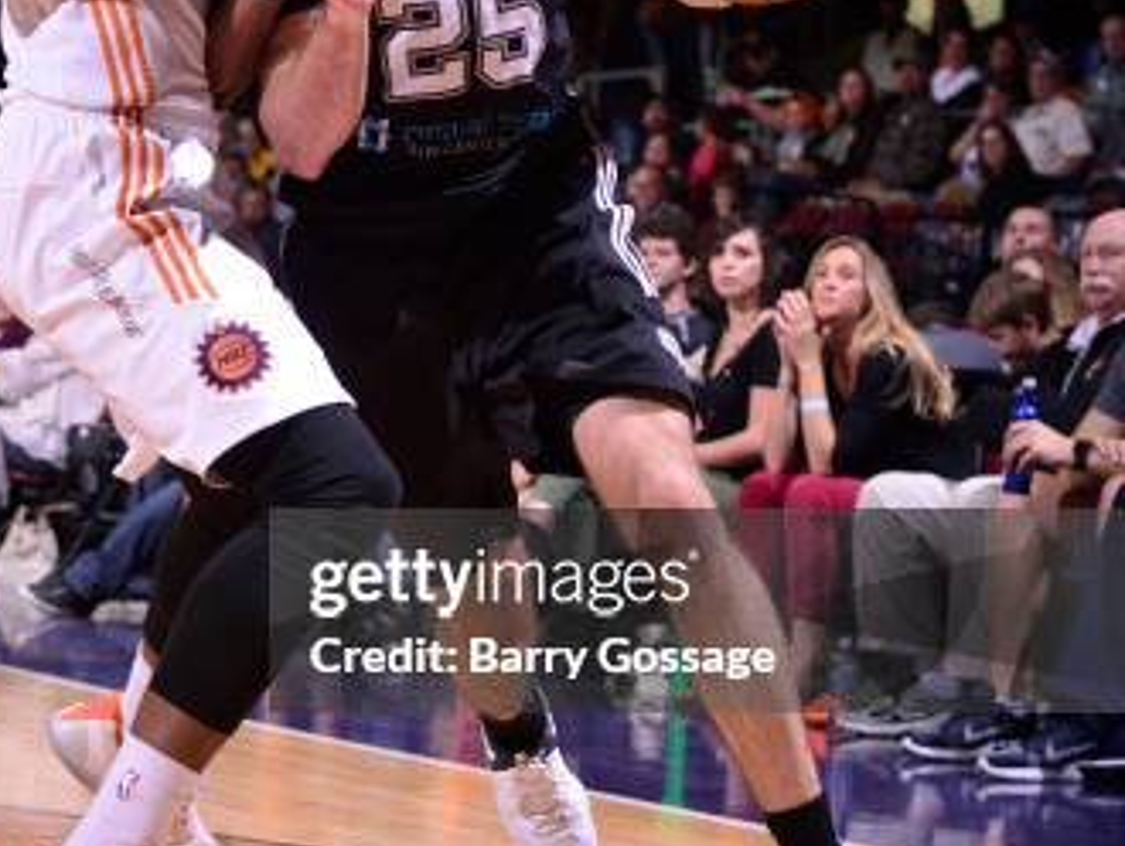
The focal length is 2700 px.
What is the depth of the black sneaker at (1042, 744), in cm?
621.5
